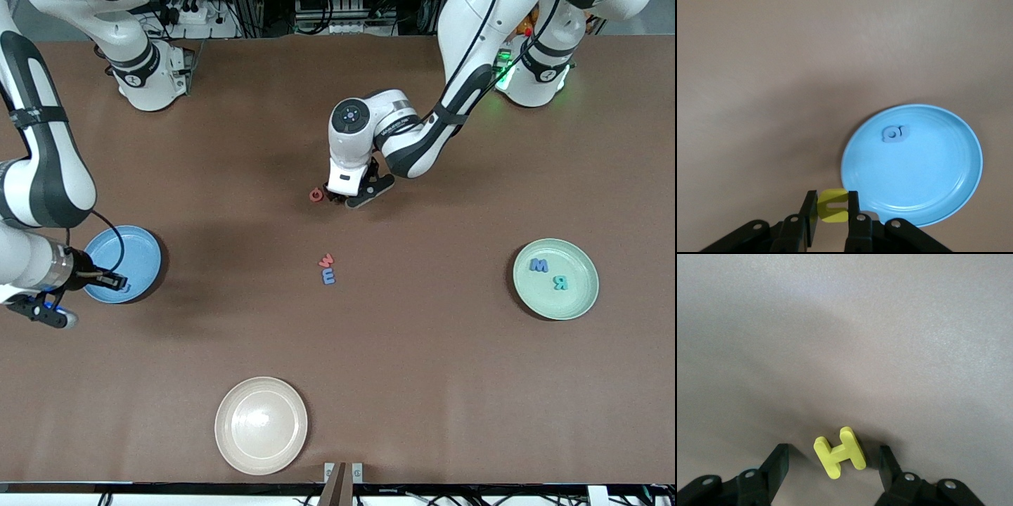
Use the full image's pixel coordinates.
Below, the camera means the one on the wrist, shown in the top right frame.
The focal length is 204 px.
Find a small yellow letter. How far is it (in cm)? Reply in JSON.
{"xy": [833, 206], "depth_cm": 15.7}
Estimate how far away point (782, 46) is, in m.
0.273
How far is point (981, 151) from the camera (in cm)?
30.1
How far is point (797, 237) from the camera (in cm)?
9.6
